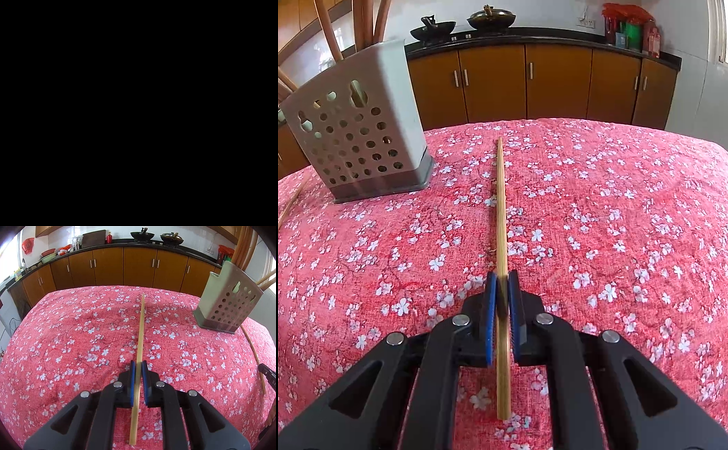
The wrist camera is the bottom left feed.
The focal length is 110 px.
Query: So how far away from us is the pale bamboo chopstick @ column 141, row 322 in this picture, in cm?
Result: That's 16.9 cm.
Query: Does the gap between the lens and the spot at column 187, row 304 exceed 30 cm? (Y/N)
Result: N
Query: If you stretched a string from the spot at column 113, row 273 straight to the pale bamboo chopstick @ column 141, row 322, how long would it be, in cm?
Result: They're about 126.3 cm apart.
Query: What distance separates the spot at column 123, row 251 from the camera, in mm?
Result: 892 mm, roughly.
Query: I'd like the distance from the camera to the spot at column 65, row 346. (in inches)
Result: I'd estimate 5.4 in.
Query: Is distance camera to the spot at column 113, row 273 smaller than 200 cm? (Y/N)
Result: Y
